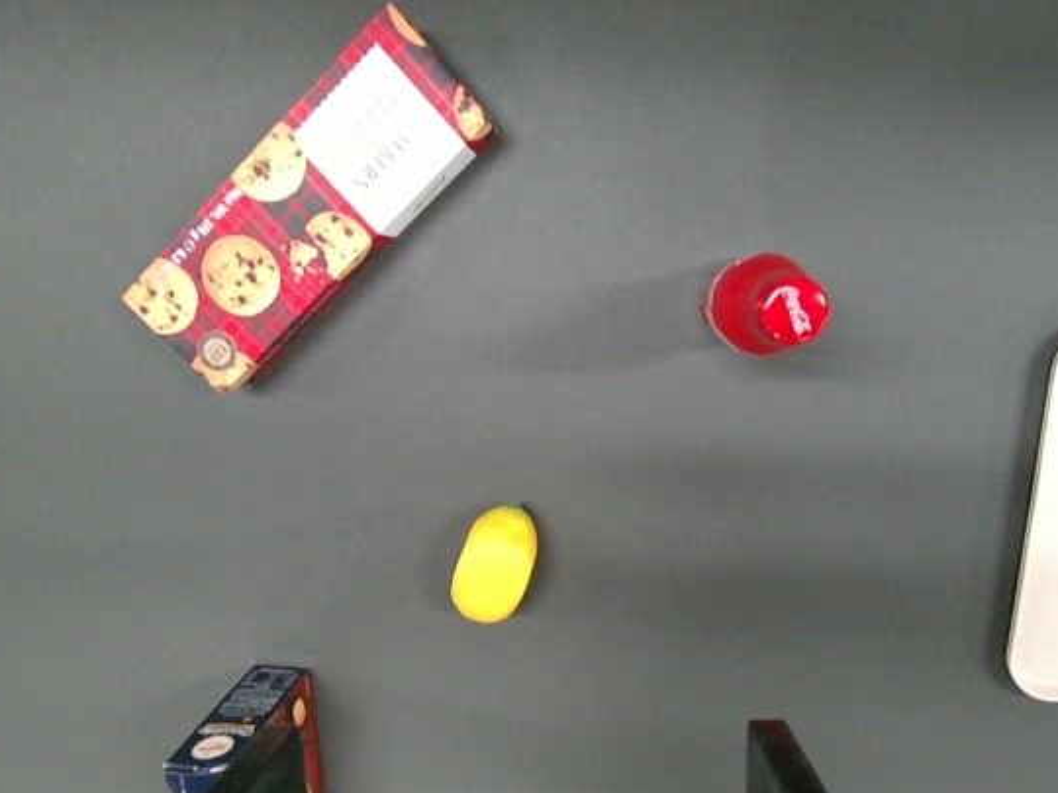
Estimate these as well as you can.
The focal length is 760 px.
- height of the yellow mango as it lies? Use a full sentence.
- In this pose, the height of the yellow mango is 4.7 cm.
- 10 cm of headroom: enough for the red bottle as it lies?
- No.
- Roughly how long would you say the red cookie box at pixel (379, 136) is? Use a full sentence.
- Taking its longest dimension, the red cookie box at pixel (379, 136) measures about 23.4 cm.
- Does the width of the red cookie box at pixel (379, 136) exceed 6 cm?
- Yes.
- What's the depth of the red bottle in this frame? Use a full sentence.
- Seen from the camera, the red bottle lies at a depth of 32.0 cm.
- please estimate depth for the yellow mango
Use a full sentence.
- The camera is separated from the yellow mango by 48.9 cm.
